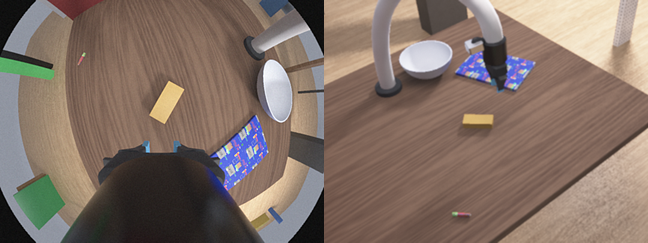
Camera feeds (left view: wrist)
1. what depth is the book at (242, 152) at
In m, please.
0.242 metres.
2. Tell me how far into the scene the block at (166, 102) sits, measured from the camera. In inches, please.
9.2 inches.
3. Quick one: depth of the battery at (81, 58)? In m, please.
0.244 metres.
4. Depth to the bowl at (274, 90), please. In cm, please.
21.6 centimetres.
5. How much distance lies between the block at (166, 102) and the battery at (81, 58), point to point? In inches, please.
12.5 inches.
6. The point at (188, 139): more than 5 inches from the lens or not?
Yes.
